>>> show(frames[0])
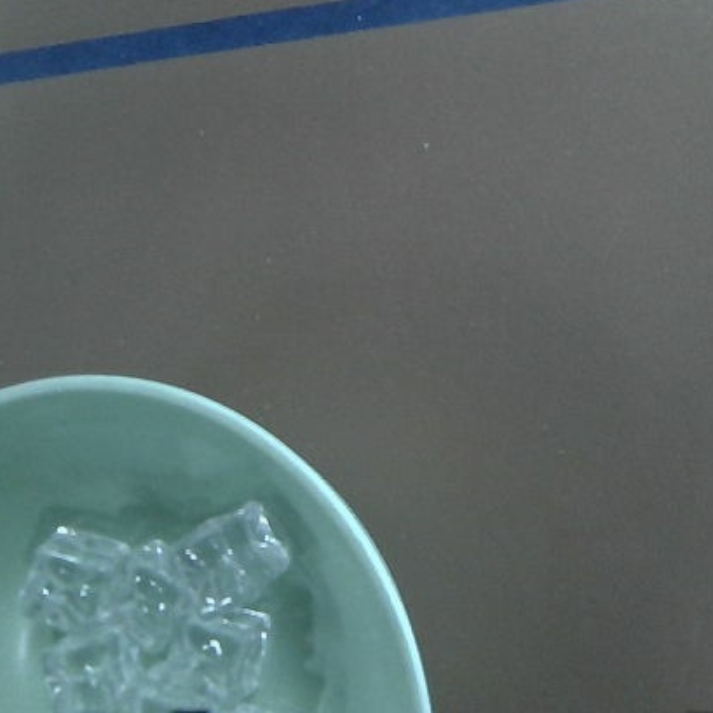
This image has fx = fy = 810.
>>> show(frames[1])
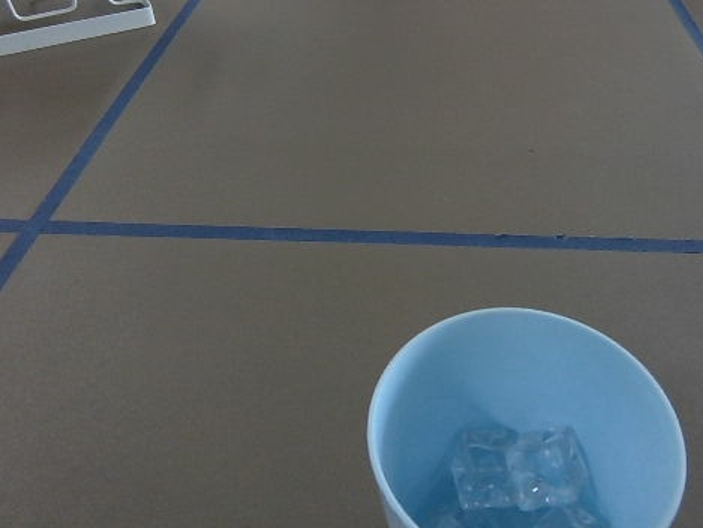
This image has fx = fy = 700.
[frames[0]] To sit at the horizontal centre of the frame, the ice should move right.
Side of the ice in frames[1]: right.
